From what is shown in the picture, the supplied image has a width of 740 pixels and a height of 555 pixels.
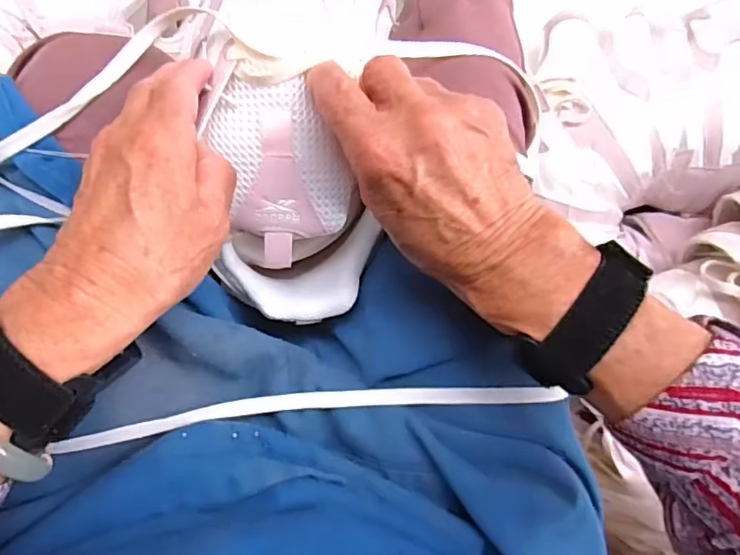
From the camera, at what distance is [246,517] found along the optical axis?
26.7 centimetres

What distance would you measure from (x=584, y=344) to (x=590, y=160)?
42.6 centimetres

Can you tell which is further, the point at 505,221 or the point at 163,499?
the point at 163,499

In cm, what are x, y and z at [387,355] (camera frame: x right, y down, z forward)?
(0.8, 4.4, 33.5)

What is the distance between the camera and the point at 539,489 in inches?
12.66

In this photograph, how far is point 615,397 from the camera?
245 millimetres

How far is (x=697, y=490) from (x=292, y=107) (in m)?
0.24

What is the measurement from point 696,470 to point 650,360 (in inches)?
1.71

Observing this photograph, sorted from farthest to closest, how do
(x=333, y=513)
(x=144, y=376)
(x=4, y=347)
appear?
(x=144, y=376) > (x=333, y=513) > (x=4, y=347)

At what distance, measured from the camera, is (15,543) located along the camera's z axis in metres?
0.27

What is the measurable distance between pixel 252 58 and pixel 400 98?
0.274 ft

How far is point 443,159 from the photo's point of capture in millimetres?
239

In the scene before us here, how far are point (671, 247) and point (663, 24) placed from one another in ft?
0.87

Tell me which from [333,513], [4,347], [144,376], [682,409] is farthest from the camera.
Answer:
[144,376]

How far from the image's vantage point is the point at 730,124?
2.113 ft

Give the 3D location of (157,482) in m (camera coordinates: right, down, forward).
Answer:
(-0.109, 0.103, 0.285)

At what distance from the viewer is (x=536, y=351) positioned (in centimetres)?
25.1

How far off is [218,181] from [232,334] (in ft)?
0.32

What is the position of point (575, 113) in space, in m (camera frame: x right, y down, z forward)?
(0.214, -0.176, 0.625)

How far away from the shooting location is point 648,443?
0.24m

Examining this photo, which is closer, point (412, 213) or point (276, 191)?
point (412, 213)

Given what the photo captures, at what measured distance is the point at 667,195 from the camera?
0.67 meters

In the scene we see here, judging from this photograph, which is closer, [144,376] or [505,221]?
[505,221]
